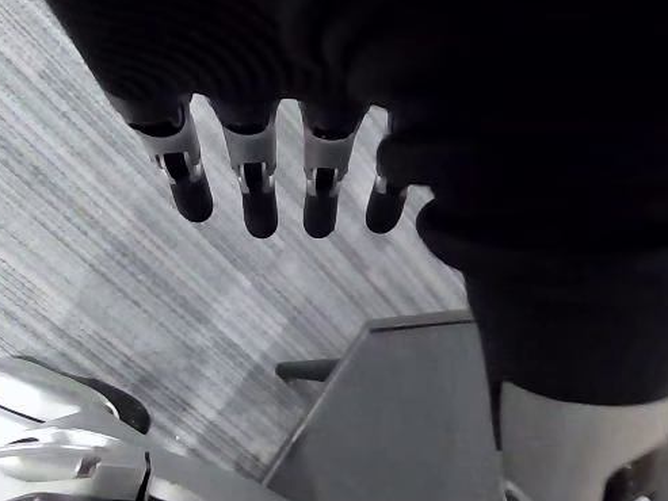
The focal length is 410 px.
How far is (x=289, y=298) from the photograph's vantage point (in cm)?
70.3

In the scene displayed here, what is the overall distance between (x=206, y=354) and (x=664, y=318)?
634 mm

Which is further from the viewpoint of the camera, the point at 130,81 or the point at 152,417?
the point at 152,417

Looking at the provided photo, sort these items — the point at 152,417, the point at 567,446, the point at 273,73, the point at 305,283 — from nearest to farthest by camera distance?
the point at 567,446 < the point at 273,73 < the point at 152,417 < the point at 305,283

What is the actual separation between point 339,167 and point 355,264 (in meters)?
0.613

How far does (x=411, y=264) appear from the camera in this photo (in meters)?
0.849

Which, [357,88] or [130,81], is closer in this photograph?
[357,88]

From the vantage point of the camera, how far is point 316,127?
14.9cm

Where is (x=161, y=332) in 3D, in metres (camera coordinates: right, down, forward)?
(-0.248, 0.119, 0.592)

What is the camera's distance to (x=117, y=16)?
0.239ft

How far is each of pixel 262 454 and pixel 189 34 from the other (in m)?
0.681

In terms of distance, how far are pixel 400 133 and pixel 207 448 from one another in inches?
25.82

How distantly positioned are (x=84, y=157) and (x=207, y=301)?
25.3 centimetres

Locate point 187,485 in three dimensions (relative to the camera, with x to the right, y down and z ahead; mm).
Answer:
(-36, 58, 98)

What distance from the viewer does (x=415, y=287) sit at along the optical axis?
84.6 centimetres

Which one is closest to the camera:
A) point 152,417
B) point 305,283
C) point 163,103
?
point 163,103

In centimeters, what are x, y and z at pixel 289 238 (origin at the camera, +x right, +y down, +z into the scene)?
(-7.7, -1.9, 71.8)

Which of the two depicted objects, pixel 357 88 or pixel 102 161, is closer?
pixel 357 88

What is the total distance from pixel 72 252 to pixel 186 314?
0.167m

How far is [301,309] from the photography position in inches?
27.97

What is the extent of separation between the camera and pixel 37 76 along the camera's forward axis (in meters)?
0.559

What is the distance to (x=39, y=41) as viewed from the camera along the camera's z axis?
1.857 feet

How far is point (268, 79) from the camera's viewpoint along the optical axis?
0.087 metres
